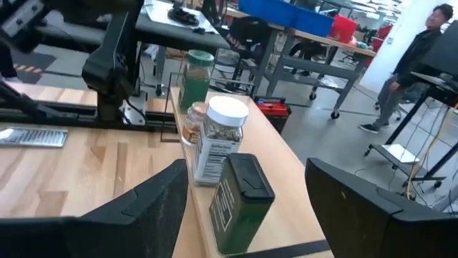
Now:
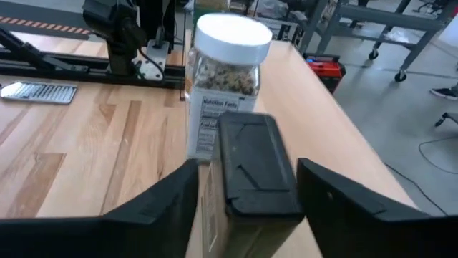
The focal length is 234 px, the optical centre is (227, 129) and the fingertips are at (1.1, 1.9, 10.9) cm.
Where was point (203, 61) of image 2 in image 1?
[211, 123]
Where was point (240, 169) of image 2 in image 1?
[244, 180]
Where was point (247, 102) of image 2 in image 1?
[236, 146]
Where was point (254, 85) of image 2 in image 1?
[240, 136]
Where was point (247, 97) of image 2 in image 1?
[236, 142]
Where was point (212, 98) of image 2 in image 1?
[216, 144]
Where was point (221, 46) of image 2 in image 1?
[223, 117]
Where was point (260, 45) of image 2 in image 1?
[243, 117]
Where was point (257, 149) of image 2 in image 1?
[250, 171]
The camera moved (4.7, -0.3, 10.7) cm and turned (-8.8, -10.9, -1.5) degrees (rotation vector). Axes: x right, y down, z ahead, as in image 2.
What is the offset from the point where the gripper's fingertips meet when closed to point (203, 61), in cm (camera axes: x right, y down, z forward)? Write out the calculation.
Match in image 1: (211, 123)
Lens distortion: small
Corrected for the turn = (211, 123) rotated by (8.8, 10.9, 1.5) degrees = (257, 87)
Parallax in x = 257 - 203 = 54 px
Pixels from centre = 257 - 227 = 30 px
Depth = (focal length * move right - pixels from centre * move ahead) / parallax = (234 * 4.7 - 30 * 10.7) / 54 = (1099.8 - 321) / 54 = 778.8 / 54 = 14.4 cm
Right of the camera = (x - centre x) * depth / focal length = (203 - 227) * 14.4 / 234 = -1.5 cm
Down from the camera = (y - centre y) * depth / focal length = (61 - 129) * 14.4 / 234 = -4.2 cm
Offset = (right, down, depth) - fingertips = (-1.5, -4.2, 14.4) - (1.1, 1.9, 10.9) = (-2.6, -6.1, 3.5) cm
Between the fingers? no
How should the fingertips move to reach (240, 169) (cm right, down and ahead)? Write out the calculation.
Match in image 1: (244, 180)
Lens distortion: small
Corrected for the turn = (244, 180) rotated by (8.8, 10.9, 1.5) degrees = (288, 145)
Parallax in x = 288 - 240 = 48 px
Pixels from centre = 288 - 227 = 61 px
Depth = (focal length * move right - pixels from centre * move ahead) / parallax = (234 * 4.7 - 61 * 10.7) / 48 = (1099.8 - 652.7) / 48 = 447.1 / 48 = 9.3 cm
Right of the camera = (x - centre x) * depth / focal length = (240 - 227) * 9.3 / 234 = 0.5 cm
Down from the camera = (y - centre y) * depth / focal length = (169 - 129) * 9.3 / 234 = 1.6 cm
Offset = (right, down, depth) - fingertips = (0.5, 1.6, 9.3) - (1.1, 1.9, 10.9) = (-0.6, -0.3, -1.6) cm
Between the fingers? yes
